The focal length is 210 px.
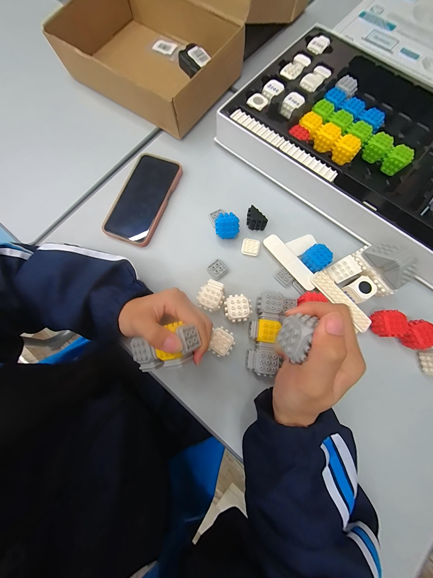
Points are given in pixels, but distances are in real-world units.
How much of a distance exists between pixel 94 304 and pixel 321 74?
530 mm

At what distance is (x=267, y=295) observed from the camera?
0.292 meters

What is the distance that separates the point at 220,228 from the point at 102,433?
301 millimetres

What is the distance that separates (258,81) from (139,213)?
306 millimetres

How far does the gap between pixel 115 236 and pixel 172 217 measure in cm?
10.0

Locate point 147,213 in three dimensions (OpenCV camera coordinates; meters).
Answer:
(-0.117, -0.127, 0.352)

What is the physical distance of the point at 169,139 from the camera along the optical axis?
399 millimetres

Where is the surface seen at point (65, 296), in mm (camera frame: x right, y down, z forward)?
(-193, 10, 267)

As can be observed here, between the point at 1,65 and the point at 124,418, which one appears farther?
the point at 1,65

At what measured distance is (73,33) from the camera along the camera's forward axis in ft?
1.410

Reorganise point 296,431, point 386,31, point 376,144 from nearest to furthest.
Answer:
point 296,431 → point 376,144 → point 386,31

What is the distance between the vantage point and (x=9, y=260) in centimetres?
27.4

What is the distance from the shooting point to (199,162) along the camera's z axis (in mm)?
386

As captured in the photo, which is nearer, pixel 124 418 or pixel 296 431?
pixel 296 431

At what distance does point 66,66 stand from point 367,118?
1.821 ft

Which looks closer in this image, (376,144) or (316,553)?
(316,553)

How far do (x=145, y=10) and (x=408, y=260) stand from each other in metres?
0.684

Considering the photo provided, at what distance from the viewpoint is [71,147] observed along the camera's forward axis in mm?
912

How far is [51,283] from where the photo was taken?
0.270m

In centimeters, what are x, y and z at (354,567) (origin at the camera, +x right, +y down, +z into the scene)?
(12.6, 25.4, 19.0)

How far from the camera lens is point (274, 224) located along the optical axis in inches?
14.16

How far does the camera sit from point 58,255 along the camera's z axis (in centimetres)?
27.8

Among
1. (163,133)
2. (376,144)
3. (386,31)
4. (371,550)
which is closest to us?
(371,550)
